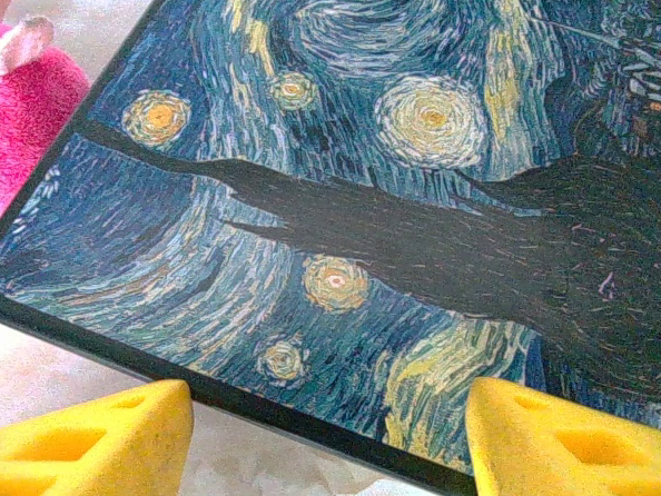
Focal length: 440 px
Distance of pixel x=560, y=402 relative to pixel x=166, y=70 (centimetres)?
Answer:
12.3cm
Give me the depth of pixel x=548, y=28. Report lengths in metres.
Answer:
0.134m
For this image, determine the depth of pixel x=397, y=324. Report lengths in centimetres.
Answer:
9.9cm
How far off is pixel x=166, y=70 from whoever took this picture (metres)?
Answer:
0.119m
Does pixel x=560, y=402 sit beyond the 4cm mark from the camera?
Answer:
yep
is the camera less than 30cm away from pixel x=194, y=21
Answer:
yep
